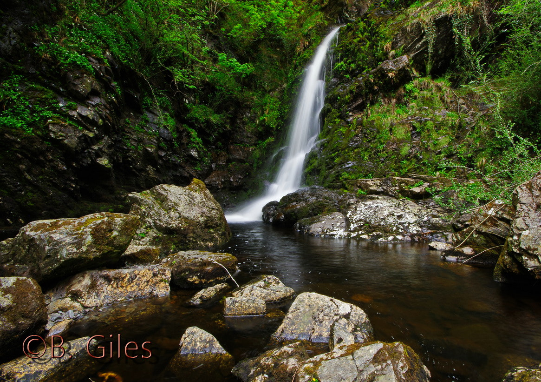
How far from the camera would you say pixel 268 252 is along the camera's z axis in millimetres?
6375

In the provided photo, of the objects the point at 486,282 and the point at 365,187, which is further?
the point at 365,187

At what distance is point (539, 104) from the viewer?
7.56 meters

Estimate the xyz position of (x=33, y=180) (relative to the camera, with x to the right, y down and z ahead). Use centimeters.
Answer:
(-599, -26, 575)

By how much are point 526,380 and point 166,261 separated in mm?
4842

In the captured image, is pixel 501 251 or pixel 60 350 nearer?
pixel 60 350

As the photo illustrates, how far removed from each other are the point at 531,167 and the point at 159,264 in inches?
312

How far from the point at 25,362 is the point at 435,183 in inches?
454

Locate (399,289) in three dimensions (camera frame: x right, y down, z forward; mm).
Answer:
(2216, 1696, 3924)

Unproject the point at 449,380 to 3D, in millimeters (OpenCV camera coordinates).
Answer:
(1573, 1667, 2004)

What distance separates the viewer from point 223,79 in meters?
17.0

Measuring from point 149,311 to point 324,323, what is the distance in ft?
8.01

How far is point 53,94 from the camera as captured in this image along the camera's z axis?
6578 mm

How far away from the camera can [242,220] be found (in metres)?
12.9

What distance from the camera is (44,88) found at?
6.50 m

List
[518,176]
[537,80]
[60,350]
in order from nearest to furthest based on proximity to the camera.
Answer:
[60,350]
[518,176]
[537,80]

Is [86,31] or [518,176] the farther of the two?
[86,31]

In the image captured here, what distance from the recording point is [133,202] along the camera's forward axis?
6.09m

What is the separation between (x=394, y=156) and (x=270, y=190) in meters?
7.61

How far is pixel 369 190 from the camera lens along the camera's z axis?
10000mm

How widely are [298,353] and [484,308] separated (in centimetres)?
304

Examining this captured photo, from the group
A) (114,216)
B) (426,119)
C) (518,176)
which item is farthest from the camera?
(426,119)

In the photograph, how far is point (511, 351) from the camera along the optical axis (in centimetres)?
236
